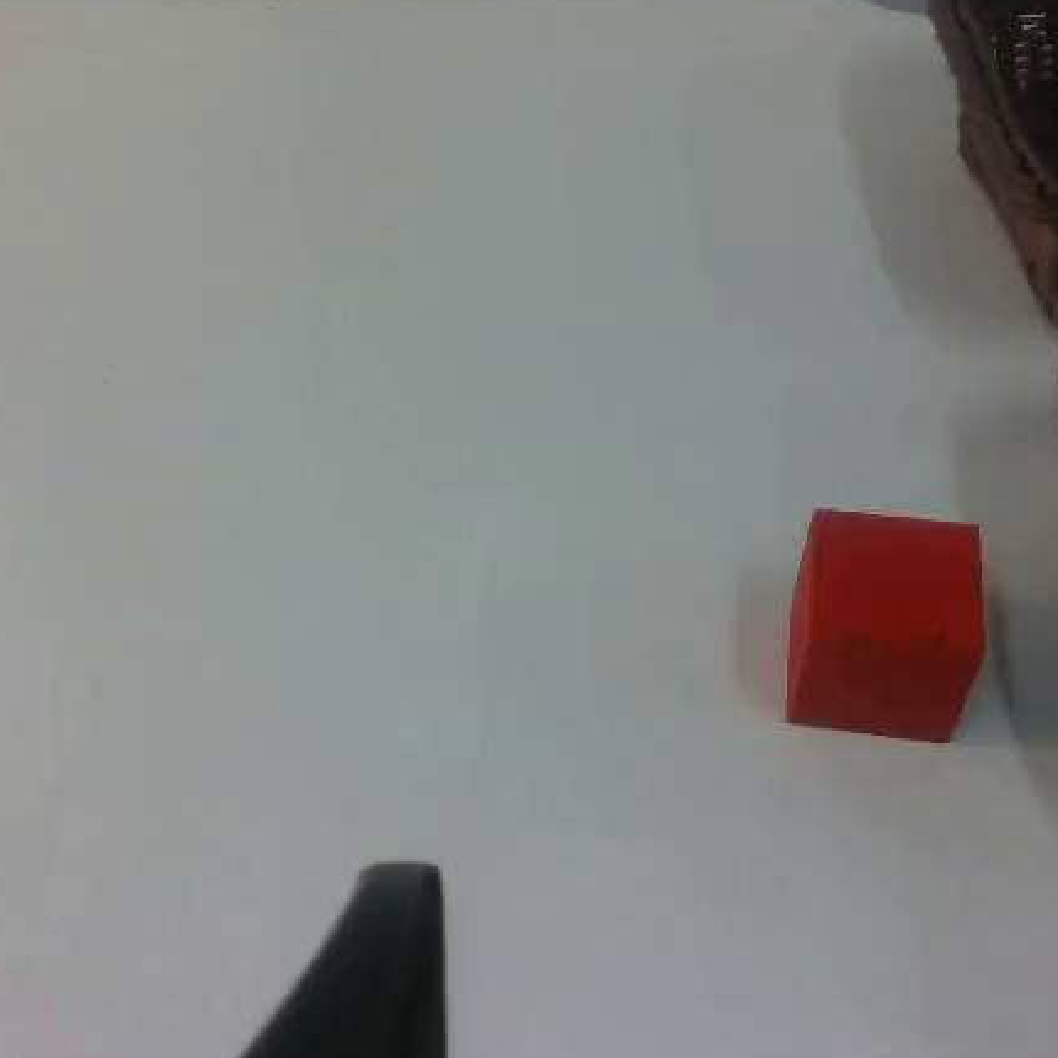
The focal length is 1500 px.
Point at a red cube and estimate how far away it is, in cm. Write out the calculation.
Pixel: (886, 623)
Endpoints: (874, 735), (902, 515)
Size in the image = sqrt((902 - 874)^2 + (735 - 515)^2) = 222 px
Physical size: about 6.7 cm
Depth = focal length * physical size / size in the image = 1500 * 6.7 / 222 = 45.3 cm
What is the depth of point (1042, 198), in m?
0.52
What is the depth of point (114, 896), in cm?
43.2
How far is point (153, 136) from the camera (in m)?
0.68
